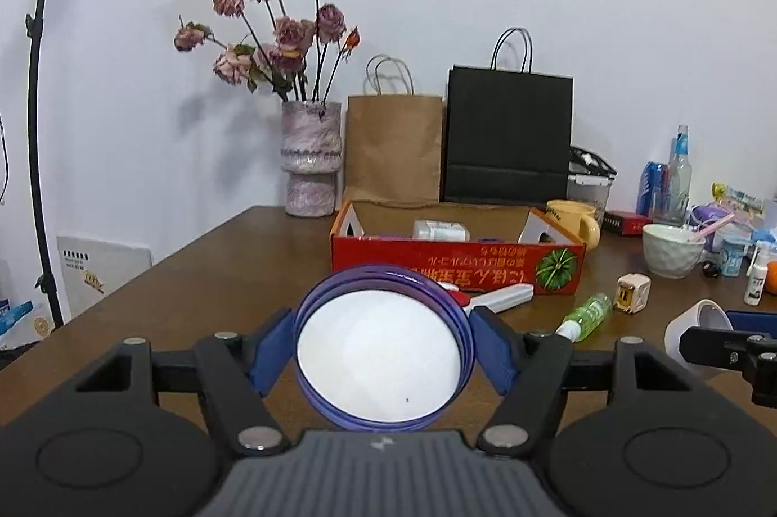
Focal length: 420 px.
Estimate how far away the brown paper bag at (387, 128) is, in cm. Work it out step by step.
Real size ≈ 20.7 cm
Edge pixels: (346, 127), (441, 130)
Size in the image = √((441 − 346)² + (130 − 127)²) = 95 px
Depth = focal length × real size ÷ size in the image = 420 × 20.7 ÷ 95 = 91.5 cm
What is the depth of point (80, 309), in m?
1.122
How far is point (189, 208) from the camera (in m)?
1.016
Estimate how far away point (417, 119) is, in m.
0.856
